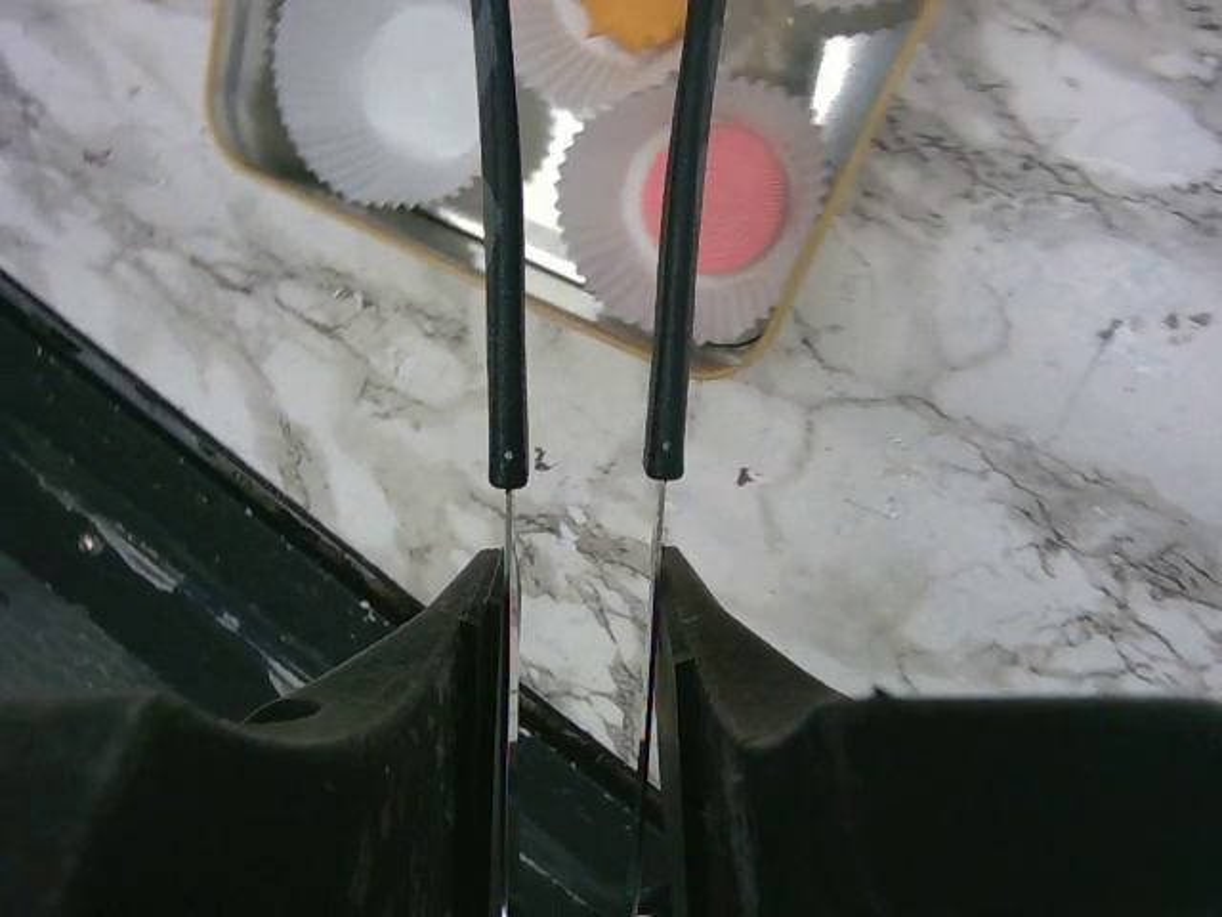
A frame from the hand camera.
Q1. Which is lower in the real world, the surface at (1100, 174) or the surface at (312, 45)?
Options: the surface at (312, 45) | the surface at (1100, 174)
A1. the surface at (1100, 174)

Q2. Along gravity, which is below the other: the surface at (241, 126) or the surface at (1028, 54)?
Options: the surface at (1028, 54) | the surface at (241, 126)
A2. the surface at (1028, 54)

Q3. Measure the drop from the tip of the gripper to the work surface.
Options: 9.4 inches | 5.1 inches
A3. 5.1 inches

